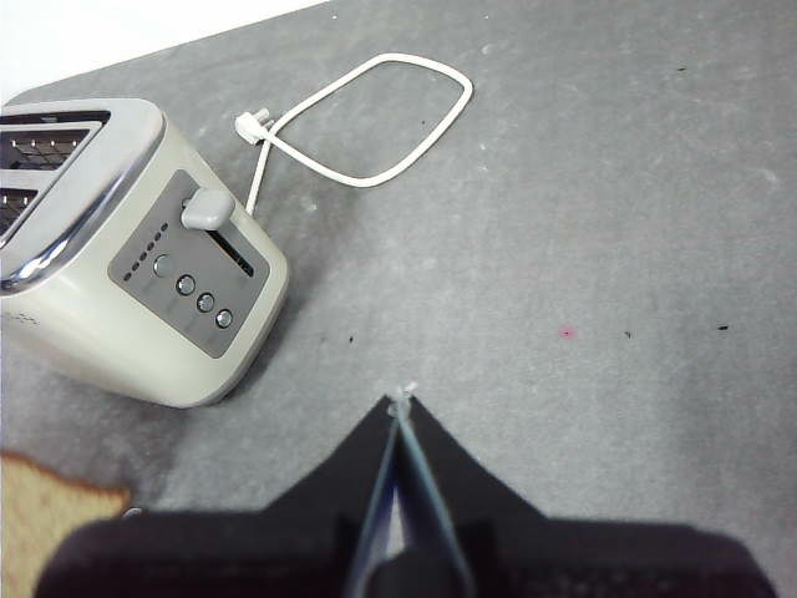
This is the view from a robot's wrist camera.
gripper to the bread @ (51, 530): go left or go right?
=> left
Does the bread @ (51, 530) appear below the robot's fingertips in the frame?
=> yes
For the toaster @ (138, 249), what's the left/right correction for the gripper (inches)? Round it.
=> left 6 inches
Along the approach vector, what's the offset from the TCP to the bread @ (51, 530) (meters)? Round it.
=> 0.19 meters
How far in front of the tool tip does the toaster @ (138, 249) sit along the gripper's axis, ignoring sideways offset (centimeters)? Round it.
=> 20 centimeters
